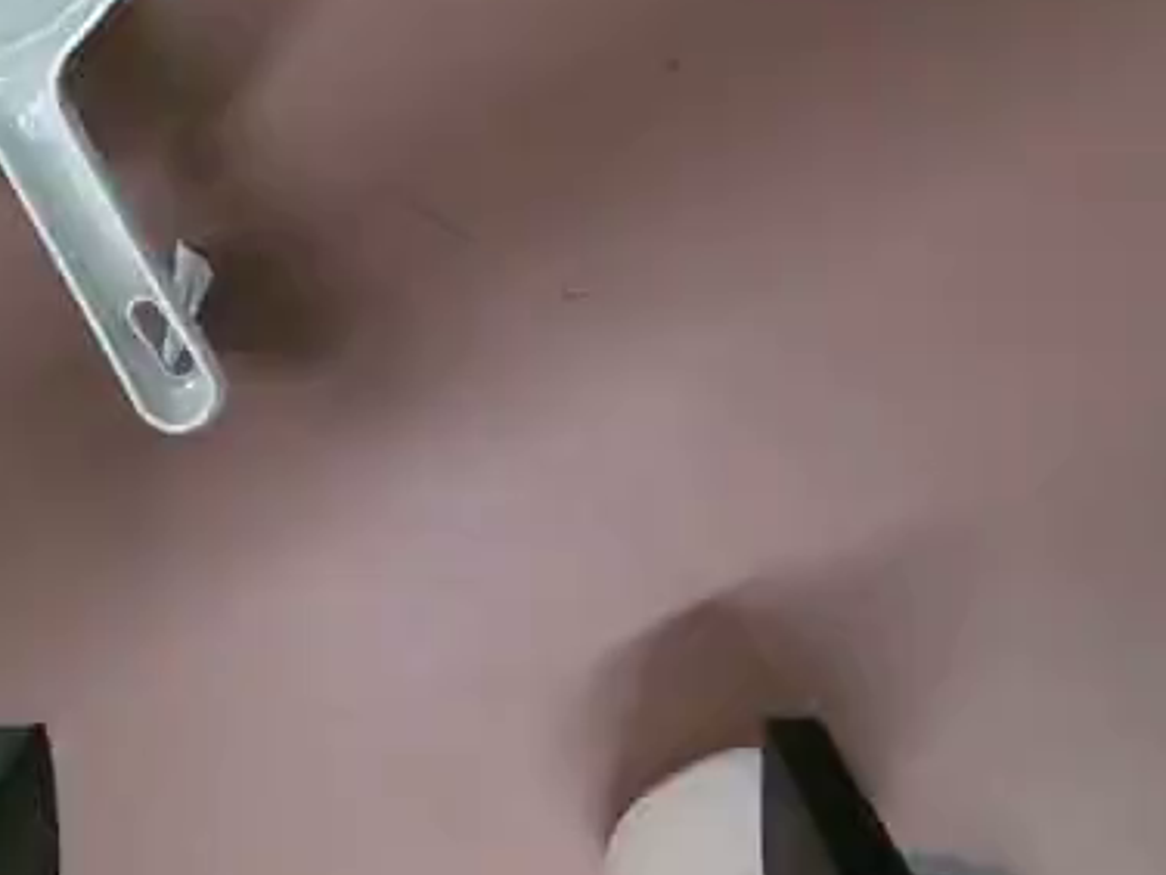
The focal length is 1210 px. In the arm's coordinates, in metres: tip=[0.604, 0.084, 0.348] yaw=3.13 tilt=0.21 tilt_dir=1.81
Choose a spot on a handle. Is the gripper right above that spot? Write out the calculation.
Handle: at (141, 302)
Where the gripper would land: (420, 171)
Gap right in the image ≈ -0.099 m
Gap up in the image ≈ -0.031 m
Image right, in the arm's axes = (cos(yaw), sin(yaw)) = (cos(3.13), sin(3.13)) = (-1.000, 0.012)
Image up, in the arm's axes = (-sin(yaw), cos(yaw)) = (-0.012, -1.000)
Move = gap right × image right + gap up × image up = -0.099 × (-1.000, 0.012) + (-0.031) × (-0.012, -1.000) = (0.099, 0.030) m
New position = tip + move = (0.604, 0.084) + (0.099, 0.030) = (0.703, 0.114) m
Distance to move = √(0.099² + 0.030²) = 0.103 m
Lined up (within 0.02 m)? 0.103 ≥ 0.02, so no
